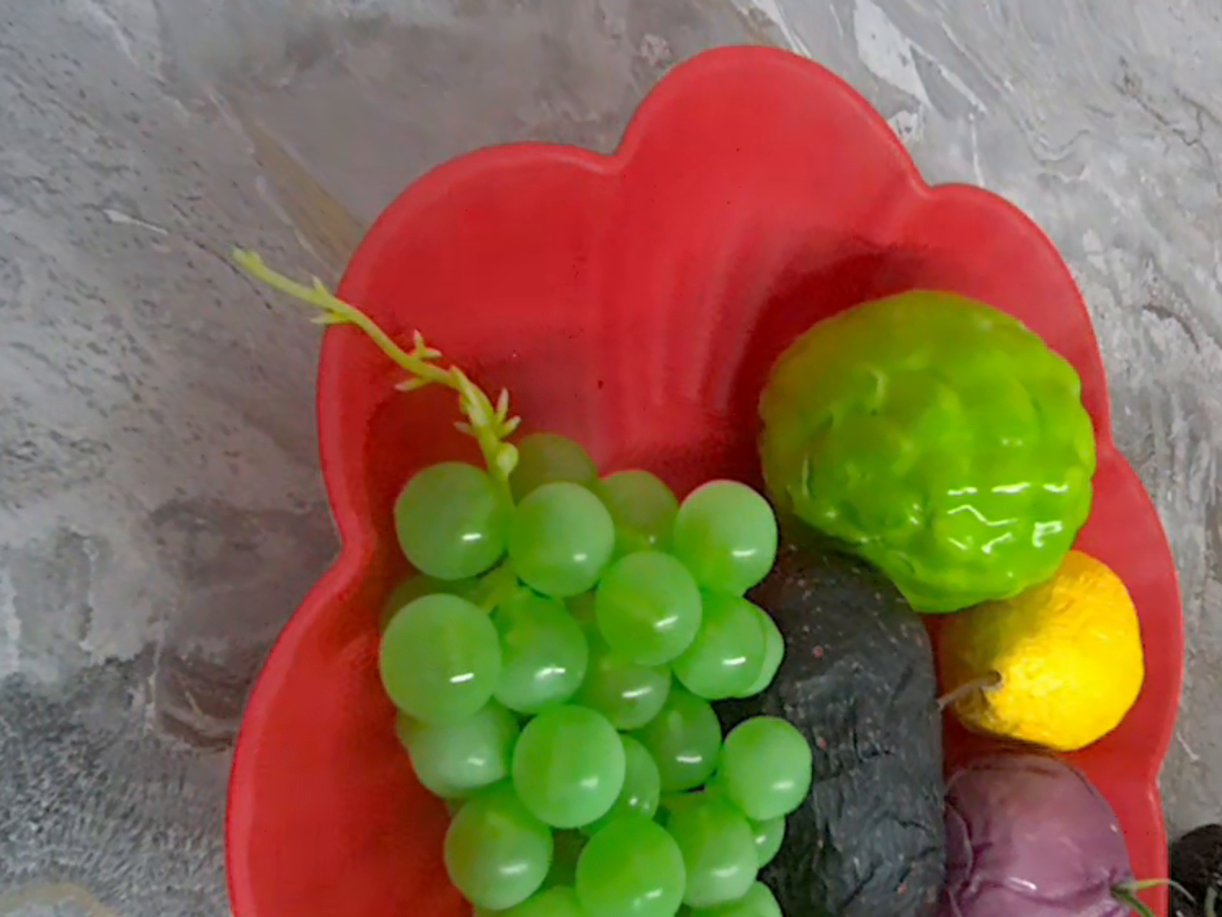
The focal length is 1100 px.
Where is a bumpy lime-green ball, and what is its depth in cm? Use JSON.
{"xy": [923, 404], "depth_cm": 23.3}
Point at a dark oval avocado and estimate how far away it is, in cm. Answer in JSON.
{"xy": [858, 684], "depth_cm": 22.7}
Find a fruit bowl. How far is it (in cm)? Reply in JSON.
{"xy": [618, 281], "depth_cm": 23.2}
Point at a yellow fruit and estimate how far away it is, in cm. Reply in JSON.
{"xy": [1043, 656], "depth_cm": 26.5}
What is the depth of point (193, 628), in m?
0.203
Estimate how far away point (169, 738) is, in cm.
19.9
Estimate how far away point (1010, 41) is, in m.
0.368
